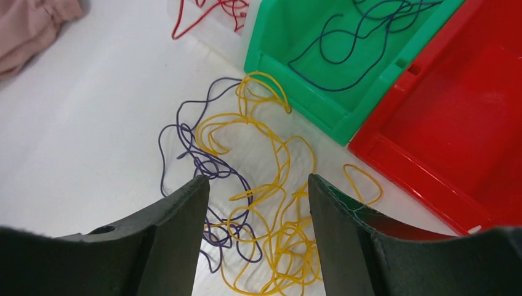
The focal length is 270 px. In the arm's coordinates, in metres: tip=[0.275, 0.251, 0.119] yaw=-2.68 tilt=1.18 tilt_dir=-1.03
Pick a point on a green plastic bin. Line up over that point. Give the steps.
Green plastic bin: pixel (290, 21)
Going straight down, the gripper lands at: (280, 198)
Error right in the image ≈ 0.020 m
Error up in the image ≈ 0.152 m
Image right, in the arm's axes = (cos(yaw), sin(yaw)) = (cos(-2.68), sin(-2.68)) = (-0.895, -0.445)
Image up, in the arm's axes = (-sin(yaw), cos(yaw)) = (0.445, -0.895)
Move = error right × image right + error up × image up = 0.020 × (-0.895, -0.445) + 0.152 × (0.445, -0.895) = (0.050, -0.145) m
New position = tip + move = (0.275, 0.251) + (0.050, -0.145) = (0.325, 0.106) m
Distance to move = √(0.050² + (-0.145)²) = 0.153 m
Lined up to begin with (within 0.02 m)? 0.153 ≥ 0.02, so no
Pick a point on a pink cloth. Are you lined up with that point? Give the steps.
Pink cloth: pixel (31, 18)
Going straight down, the gripper lands at: (280, 198)
Error right in the image ≈ -0.309 m
Error up in the image ≈ 0.230 m
Image right, in the arm's axes = (cos(yaw), sin(yaw)) = (cos(-2.68), sin(-2.68)) = (-0.895, -0.445)
Image up, in the arm's axes = (-sin(yaw), cos(yaw)) = (0.445, -0.895)
Move = error right × image right + error up × image up = -0.309 × (-0.895, -0.445) + 0.230 × (0.445, -0.895) = (0.379, -0.068) m
New position = tip + move = (0.275, 0.251) + (0.379, -0.068) = (0.654, 0.183) m
Distance to move = √(0.379² + (-0.068)²) = 0.385 m
Lined up (within 0.02 m)? 0.385 ≥ 0.02, so no
